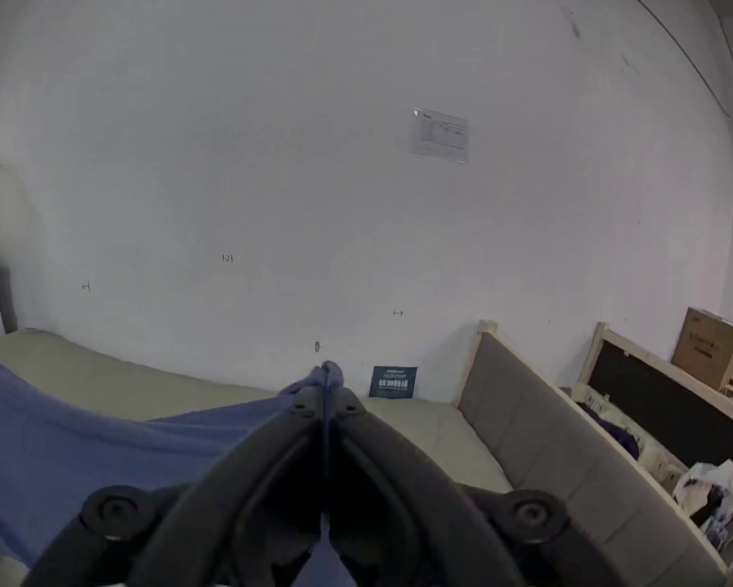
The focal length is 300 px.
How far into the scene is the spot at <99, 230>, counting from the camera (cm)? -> about 78.7 cm
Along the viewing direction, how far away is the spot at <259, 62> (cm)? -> about 73.0 cm
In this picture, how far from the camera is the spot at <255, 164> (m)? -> about 0.840 m
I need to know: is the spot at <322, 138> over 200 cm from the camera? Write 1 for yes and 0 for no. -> 0
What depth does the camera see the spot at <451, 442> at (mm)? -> about 884 mm
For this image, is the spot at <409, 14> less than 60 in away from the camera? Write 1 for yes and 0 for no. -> 1
